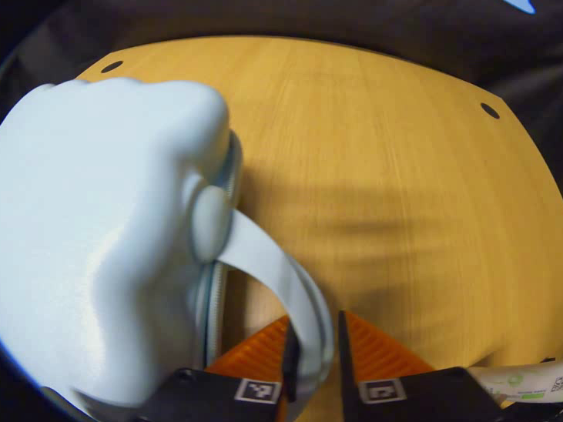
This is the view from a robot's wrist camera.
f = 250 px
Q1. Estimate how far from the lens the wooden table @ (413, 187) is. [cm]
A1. 23.3 cm.

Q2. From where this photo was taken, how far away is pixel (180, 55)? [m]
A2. 0.357 m.

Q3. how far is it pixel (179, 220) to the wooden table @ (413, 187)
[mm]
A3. 232 mm.

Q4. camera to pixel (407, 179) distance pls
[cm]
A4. 23.8 cm.

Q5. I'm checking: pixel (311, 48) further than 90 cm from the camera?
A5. No.

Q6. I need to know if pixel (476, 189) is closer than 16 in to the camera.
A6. Yes.

